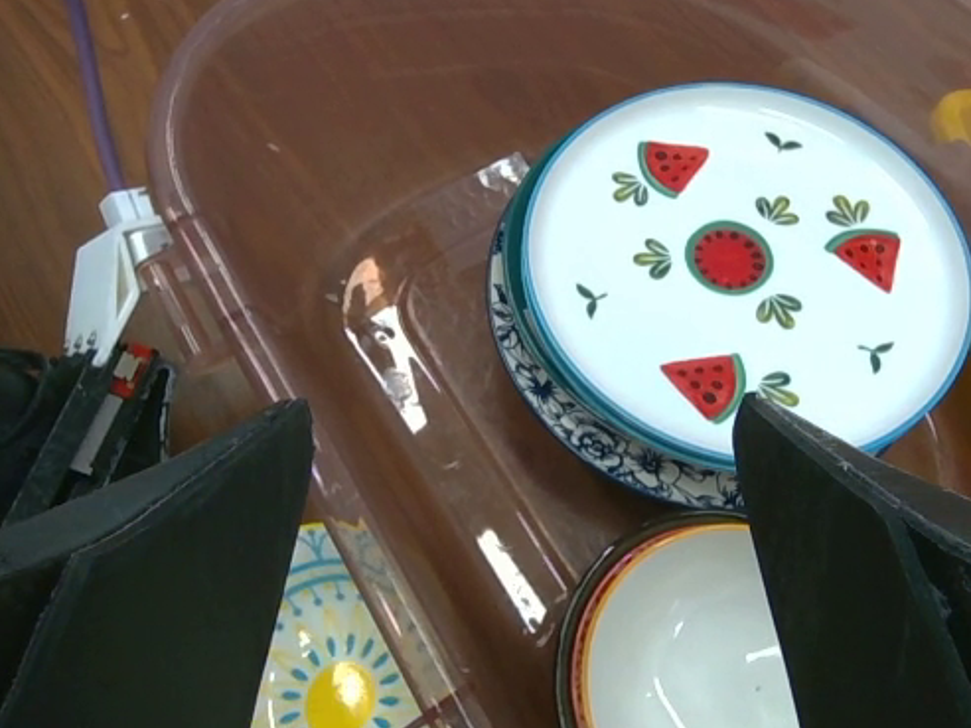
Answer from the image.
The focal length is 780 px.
Query: Left or right: where is the blue floral plate @ column 563, row 409 relative to the jaws?
Result: right
Query: gripper pushed 9 inches where it points... still short of the blue floral plate @ column 563, row 409? Yes or no?
Result: no
